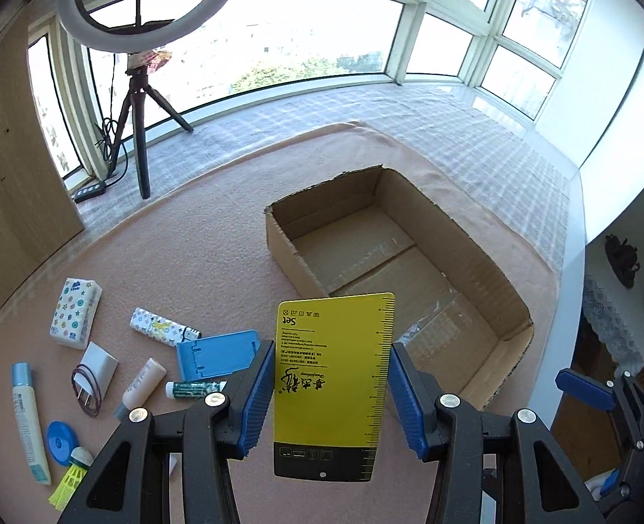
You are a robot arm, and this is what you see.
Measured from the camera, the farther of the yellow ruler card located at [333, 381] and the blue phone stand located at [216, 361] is the blue phone stand.
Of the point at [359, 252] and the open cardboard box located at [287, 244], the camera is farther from the point at [359, 252].
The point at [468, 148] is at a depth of 547 millimeters.
